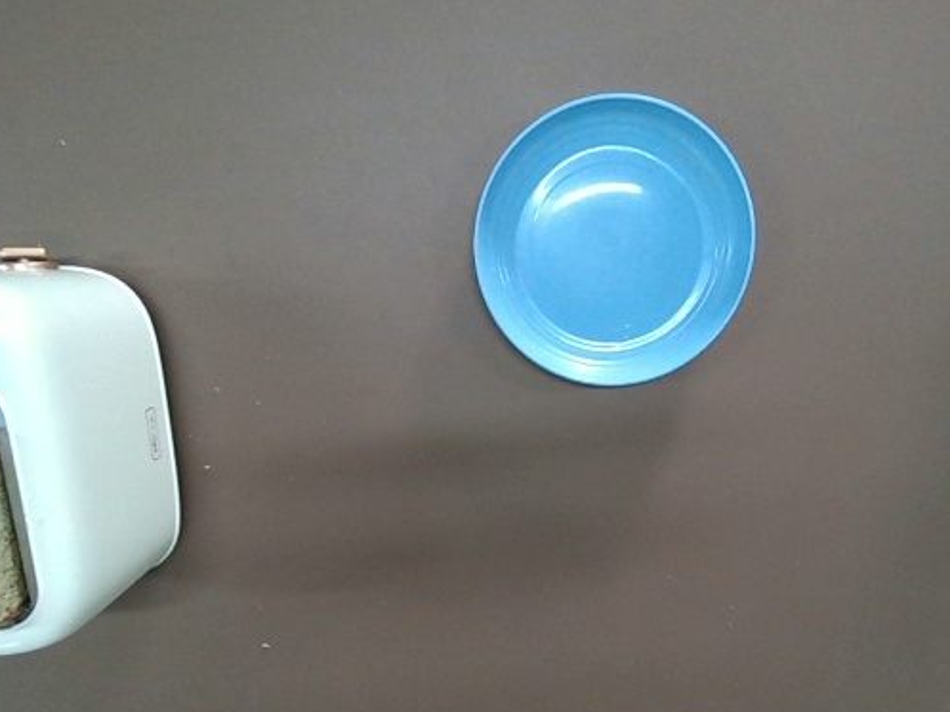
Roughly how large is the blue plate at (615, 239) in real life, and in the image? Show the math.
True size ≈ 19.8 cm
Opposite edges: (615, 94), (615, 384)
Size in pixels = 384 − 94 = 290 px
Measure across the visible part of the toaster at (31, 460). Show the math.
True size ≈ 26.1 cm
Opposite edges: (12, 248), (48, 643)
Size in pixels = √((48 − 12)² + (643 − 248)²) = 397 px
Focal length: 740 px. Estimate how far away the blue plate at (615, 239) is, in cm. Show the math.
Distance from the camera = focal length × true size ÷ size in pixels = 740 × 19.8 ÷ 290 = 50.5 cm
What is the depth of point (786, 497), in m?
0.597
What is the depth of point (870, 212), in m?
0.542
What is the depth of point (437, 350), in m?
0.559
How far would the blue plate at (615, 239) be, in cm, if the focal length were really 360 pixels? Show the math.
Distance from the camera = focal length × true size ÷ size in pixels = 360 × 19.8 ÷ 290 = 24.6 cm
